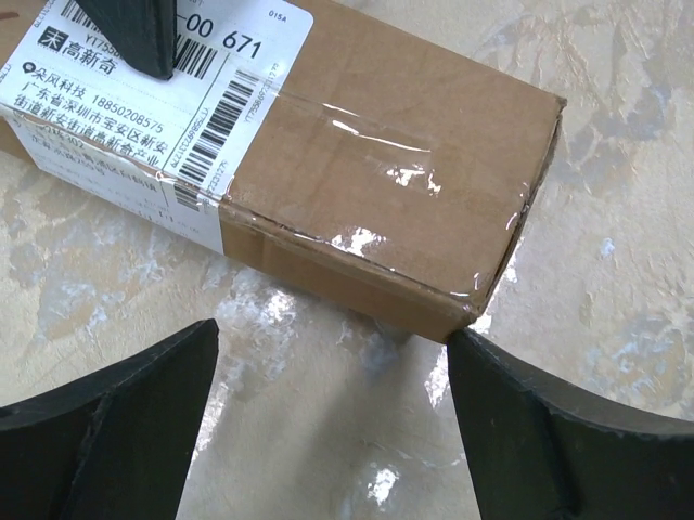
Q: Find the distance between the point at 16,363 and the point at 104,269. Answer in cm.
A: roughly 5 cm
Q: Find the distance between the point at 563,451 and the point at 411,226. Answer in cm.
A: roughly 7 cm
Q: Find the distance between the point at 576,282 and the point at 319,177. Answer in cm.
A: roughly 14 cm
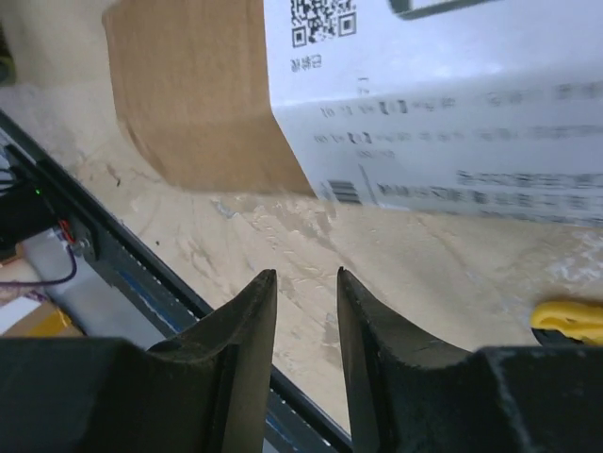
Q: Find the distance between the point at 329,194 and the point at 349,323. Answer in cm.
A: roughly 4 cm
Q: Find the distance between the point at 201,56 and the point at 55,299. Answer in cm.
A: roughly 96 cm
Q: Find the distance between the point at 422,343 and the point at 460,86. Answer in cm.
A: roughly 5 cm
